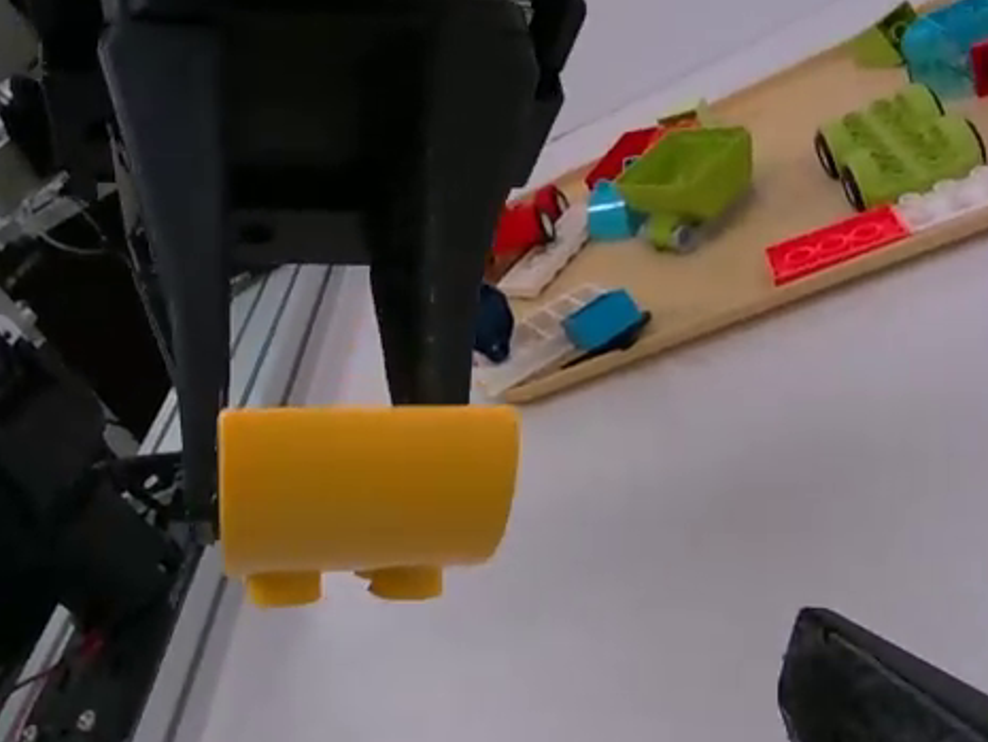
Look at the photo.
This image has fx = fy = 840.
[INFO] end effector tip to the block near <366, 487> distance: 0.02 m
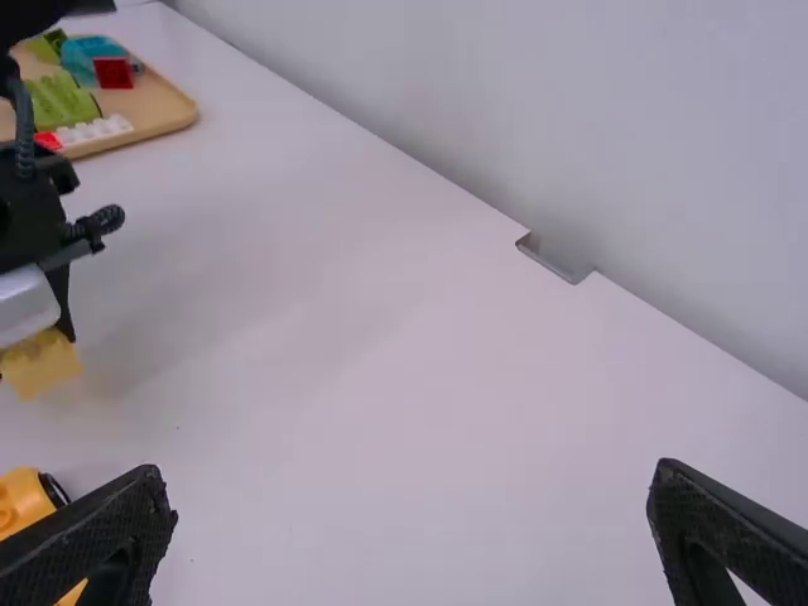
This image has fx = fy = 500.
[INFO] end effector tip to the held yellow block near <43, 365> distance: 0.26 m
